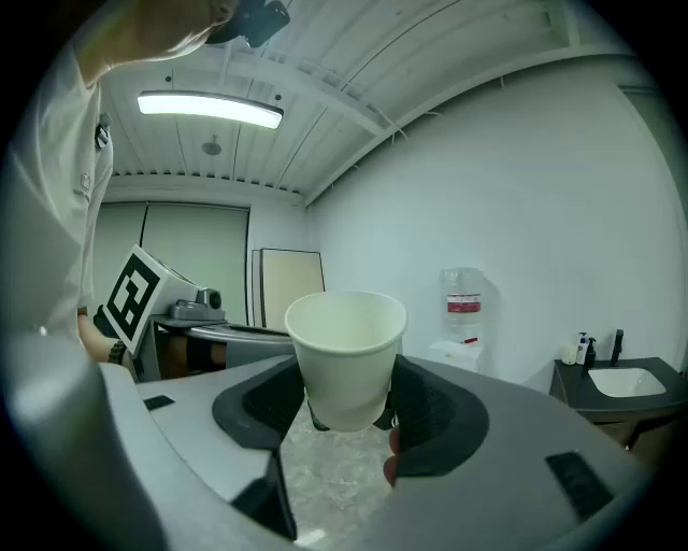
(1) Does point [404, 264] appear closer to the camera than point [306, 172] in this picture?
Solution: yes
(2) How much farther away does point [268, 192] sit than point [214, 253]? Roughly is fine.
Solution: Roughly 32 centimetres farther from the camera.
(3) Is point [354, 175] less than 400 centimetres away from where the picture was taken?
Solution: yes
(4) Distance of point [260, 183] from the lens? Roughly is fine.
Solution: Looks like 223 centimetres.
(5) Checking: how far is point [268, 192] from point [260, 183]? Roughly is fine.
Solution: Best guess: 18 centimetres.
